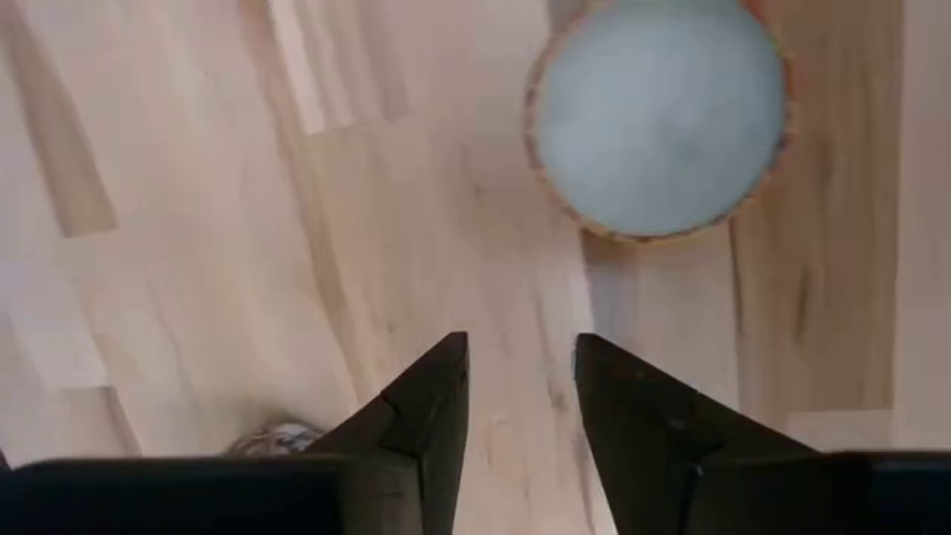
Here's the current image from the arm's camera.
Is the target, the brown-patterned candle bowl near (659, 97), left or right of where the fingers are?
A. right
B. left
A. right
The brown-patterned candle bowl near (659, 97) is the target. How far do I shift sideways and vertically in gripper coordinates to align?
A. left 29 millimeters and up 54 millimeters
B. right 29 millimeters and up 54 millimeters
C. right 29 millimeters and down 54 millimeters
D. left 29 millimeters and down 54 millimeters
B. right 29 millimeters and up 54 millimeters
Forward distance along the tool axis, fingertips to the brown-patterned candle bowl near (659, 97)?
20 millimeters
